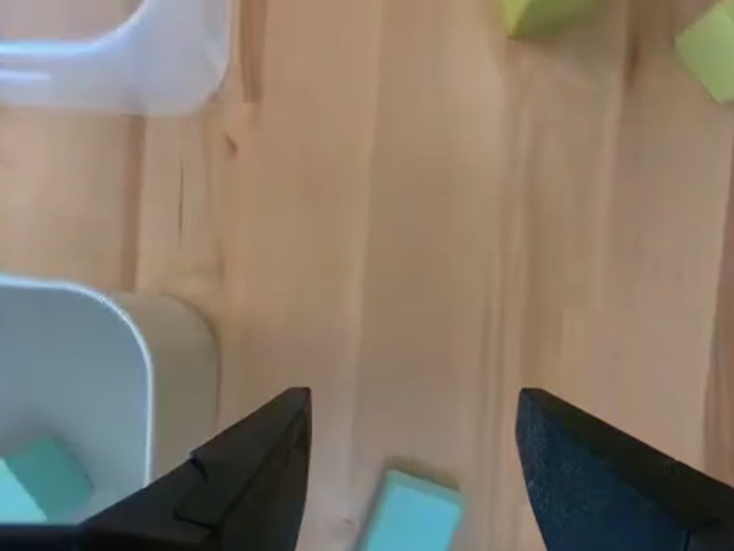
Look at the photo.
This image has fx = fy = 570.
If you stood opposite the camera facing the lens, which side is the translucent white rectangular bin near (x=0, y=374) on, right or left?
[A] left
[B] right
B
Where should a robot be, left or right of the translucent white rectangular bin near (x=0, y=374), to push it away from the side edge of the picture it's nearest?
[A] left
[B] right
A
